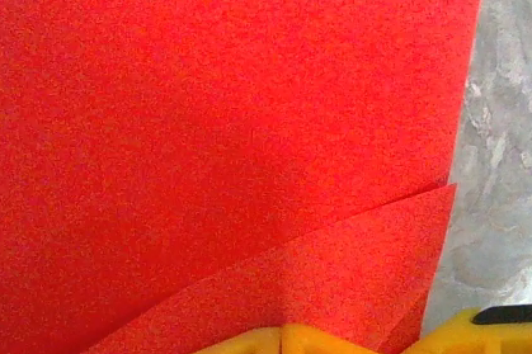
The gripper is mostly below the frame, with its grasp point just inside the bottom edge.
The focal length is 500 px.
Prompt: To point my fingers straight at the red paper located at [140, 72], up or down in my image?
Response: up

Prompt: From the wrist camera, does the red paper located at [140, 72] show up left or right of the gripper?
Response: left

